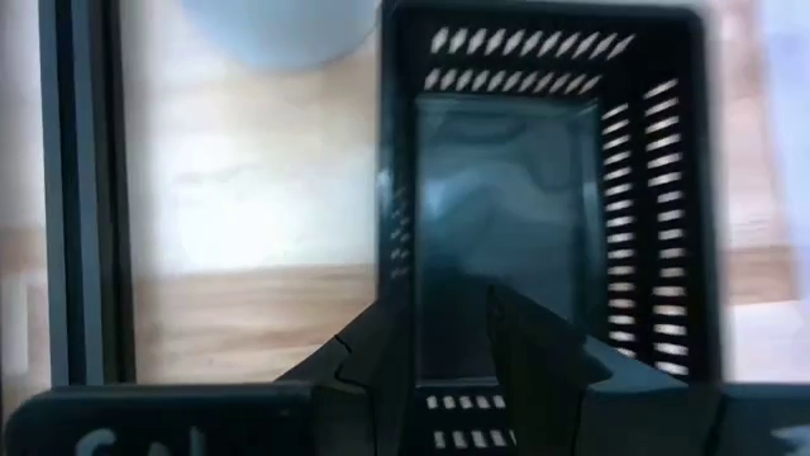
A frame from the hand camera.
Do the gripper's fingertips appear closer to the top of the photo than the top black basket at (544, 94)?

No.

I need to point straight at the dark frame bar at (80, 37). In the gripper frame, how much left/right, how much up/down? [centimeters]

To line the gripper up with the dark frame bar at (80, 37) in its own frame, it should move 15.2 cm to the left and 7.5 cm up.

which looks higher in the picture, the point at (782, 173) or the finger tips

The point at (782, 173) is higher in the picture.

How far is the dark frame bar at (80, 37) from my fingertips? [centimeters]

Looks like 19.4 cm.

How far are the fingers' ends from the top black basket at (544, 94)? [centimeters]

About 13.4 cm from the top black basket at (544, 94).

